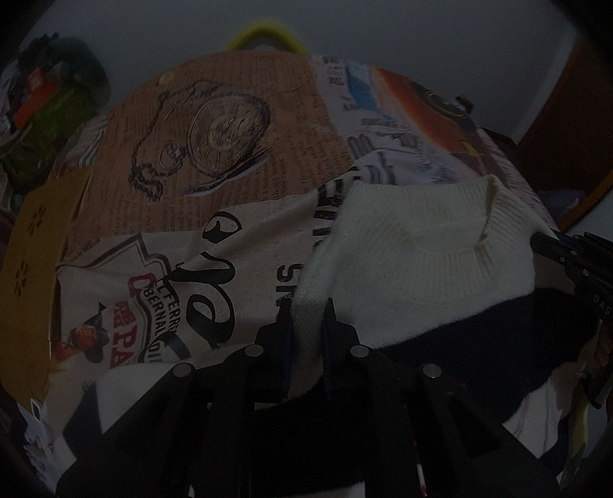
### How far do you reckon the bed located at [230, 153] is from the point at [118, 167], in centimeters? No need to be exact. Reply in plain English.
That's roughly 18 cm.

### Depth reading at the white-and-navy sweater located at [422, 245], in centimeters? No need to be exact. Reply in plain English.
Depth: 15 cm.

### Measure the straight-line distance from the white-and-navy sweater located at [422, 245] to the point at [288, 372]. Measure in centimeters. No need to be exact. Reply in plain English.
Around 12 cm.

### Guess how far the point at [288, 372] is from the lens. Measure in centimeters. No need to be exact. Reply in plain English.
About 7 cm from the camera.

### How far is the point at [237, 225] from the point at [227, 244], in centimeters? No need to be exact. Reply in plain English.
Estimated: 4 cm.

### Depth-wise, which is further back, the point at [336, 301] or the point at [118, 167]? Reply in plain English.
My answer is the point at [118, 167].

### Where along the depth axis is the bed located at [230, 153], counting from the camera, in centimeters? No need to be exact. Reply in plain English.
Maybe 28 cm.

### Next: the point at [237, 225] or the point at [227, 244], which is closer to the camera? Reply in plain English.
Closer: the point at [227, 244]

